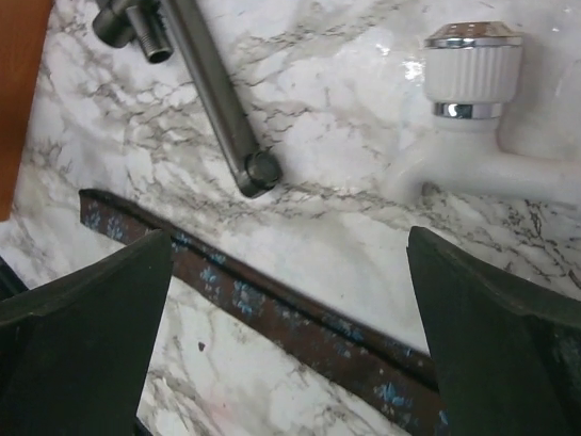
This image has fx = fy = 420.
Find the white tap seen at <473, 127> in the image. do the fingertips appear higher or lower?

lower

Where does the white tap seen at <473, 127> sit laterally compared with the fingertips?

7.8 cm right

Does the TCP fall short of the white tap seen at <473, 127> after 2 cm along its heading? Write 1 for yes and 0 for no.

1

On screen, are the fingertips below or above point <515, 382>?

above

